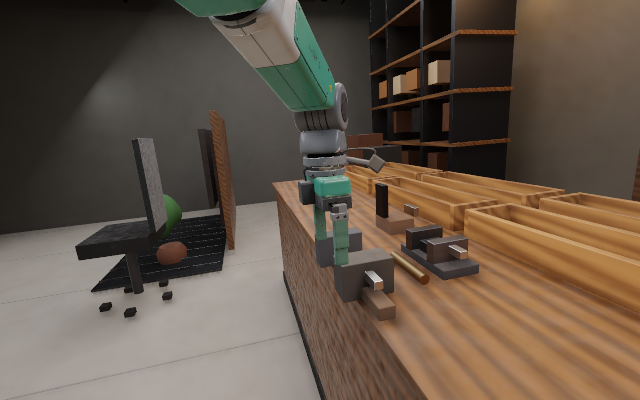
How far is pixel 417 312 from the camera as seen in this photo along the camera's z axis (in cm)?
59.8

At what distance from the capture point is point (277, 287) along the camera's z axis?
94.66 inches

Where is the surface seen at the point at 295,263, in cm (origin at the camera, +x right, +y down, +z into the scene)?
(-14.0, 36.3, 172.8)

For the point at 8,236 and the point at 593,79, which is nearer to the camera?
the point at 593,79

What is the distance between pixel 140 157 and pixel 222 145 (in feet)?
4.390

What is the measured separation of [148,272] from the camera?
2784 millimetres

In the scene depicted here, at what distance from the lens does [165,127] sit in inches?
191.35

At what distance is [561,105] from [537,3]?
3.640 feet

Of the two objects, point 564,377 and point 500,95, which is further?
point 500,95

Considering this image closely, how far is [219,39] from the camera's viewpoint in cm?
481.0

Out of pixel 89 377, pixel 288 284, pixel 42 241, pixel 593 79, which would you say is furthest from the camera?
pixel 42 241

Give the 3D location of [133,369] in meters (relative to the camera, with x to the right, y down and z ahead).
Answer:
(-1.009, 0.917, 1.634)

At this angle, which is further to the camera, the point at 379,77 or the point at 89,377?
the point at 379,77

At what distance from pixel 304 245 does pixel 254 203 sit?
4261 millimetres

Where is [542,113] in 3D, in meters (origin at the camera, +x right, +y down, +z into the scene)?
(2.375, -0.923, 3.222)

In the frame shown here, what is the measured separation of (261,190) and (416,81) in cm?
315.2

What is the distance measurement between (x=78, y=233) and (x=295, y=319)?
4087 mm

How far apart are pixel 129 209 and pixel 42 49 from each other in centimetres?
251.8

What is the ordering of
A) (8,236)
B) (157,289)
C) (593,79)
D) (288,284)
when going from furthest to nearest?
(8,236) > (593,79) > (157,289) > (288,284)

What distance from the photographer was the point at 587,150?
2.847 metres

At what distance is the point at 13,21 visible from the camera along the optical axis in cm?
413.9

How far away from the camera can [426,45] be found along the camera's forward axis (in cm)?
322.2

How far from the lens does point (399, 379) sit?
538 millimetres
